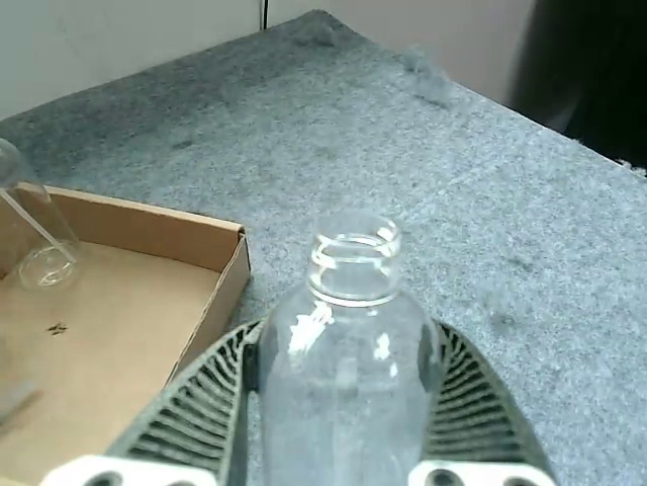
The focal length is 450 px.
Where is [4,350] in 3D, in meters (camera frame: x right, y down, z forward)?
(-0.188, 0.061, 0.258)

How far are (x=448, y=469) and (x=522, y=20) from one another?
94.7 centimetres

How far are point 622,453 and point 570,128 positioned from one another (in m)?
0.917

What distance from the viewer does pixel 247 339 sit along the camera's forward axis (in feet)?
0.375

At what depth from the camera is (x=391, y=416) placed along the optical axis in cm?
10.7

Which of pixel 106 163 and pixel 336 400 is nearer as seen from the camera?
pixel 336 400

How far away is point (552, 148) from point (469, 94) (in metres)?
0.103

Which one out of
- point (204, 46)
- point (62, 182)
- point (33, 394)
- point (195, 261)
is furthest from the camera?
point (204, 46)

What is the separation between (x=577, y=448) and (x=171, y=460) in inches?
8.73

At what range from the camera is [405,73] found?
1.566 ft

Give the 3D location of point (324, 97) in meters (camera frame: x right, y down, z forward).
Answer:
(-0.012, -0.142, 0.444)

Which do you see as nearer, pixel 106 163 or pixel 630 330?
pixel 630 330

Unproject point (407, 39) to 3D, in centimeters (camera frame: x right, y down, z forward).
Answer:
(10.7, -30.2, 67.9)

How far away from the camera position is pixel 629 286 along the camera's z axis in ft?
0.978

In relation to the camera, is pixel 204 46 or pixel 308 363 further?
pixel 204 46

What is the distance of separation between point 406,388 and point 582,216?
29.3 cm

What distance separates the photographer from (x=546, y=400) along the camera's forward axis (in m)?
0.246

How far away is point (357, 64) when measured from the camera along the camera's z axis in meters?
0.487

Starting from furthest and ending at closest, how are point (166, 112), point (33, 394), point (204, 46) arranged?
point (204, 46)
point (166, 112)
point (33, 394)

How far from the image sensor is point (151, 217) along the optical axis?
11.03 inches

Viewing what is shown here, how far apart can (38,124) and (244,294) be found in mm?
271

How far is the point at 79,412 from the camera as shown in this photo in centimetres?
23.6

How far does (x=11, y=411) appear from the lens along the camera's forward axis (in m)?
0.235
